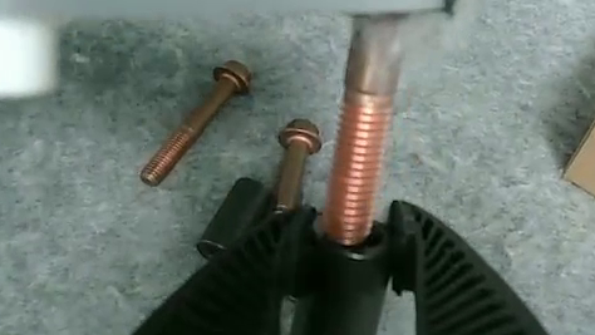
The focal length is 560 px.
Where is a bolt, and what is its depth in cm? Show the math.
Position in the image: (232, 78)
Edge pixels: (139, 175), (244, 66)
Size in the image = sqrt((244 - 139)**2 + (175 - 66)**2) = 151 px
Physical size ~ 7.3 cm
Distance from the camera = focal length * physical size / size in the image = 560 * 7.3 / 151 = 27.1 cm
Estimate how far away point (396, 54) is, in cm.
10.5
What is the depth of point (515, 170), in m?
0.281
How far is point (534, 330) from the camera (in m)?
0.087
